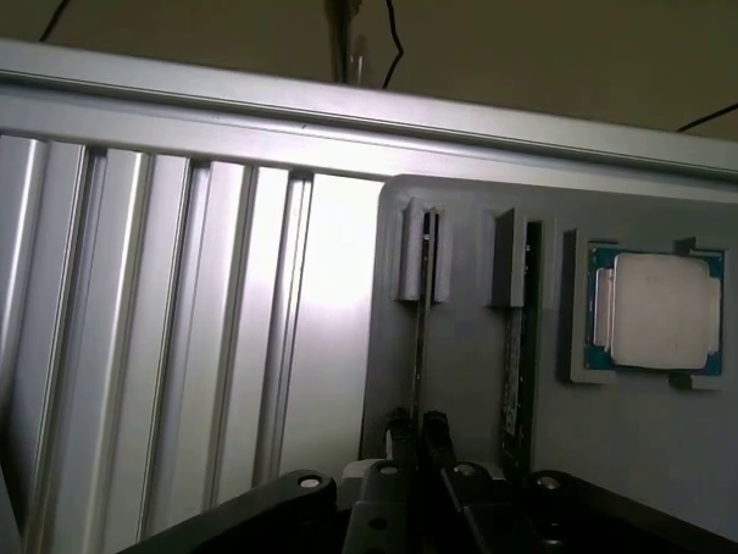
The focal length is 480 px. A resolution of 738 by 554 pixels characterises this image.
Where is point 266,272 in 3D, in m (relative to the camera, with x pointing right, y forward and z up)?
(-0.040, 0.188, 0.002)

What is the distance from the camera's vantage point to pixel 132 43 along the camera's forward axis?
1.029m

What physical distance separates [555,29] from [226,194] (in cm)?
117.9

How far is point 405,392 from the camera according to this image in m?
0.181

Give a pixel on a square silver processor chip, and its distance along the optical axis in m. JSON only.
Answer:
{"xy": [656, 311], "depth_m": 0.173}

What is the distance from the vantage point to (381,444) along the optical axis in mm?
179

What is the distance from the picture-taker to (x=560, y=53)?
43.63 inches

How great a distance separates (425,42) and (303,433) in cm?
108.8

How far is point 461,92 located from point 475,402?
1.024 meters

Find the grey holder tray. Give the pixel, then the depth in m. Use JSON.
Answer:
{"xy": [461, 393], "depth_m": 0.180}

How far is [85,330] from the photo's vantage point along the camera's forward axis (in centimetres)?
18.1

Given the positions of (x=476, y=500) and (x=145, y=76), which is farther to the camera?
(x=145, y=76)

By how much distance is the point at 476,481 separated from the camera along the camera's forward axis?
0.103 m

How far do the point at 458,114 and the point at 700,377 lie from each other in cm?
13.8

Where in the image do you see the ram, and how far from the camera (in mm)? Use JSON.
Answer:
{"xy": [421, 343], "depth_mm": 175}

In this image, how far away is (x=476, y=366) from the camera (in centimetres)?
18.2

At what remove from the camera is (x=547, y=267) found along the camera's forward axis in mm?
163

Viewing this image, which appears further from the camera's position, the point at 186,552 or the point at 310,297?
the point at 310,297

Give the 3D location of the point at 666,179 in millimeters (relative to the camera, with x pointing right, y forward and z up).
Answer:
(128, 204, 42)
